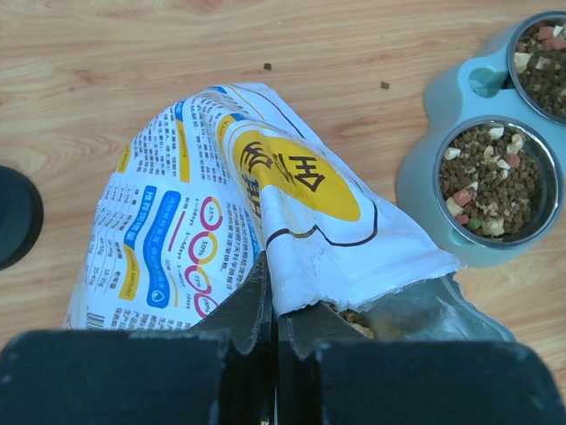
- What's the camera's distance to the surface at <555, 161> (centimeters)? Number only.
= 37.8
- which of the surface at <262, 293> and the surface at <149, 74> does the camera see from farther away
= surface at <149, 74>
- What distance is the surface at <510, 300> from the camera at (centimeters)? Number only.
= 40.7
- How much distance lies between the surface at <416, 50> and the surface at <262, 293>, point to point (centimeters)? Number only.
= 44.0
- What's the camera depth reading for the surface at <416, 50> (centimeters)? Number only.
= 45.0
- How far away from the viewer does the surface at <92, 34> sit (centimeters)? Number only.
= 42.1
- Camera distance of the surface at <65, 58> (centimeters)? Number only.
= 41.4
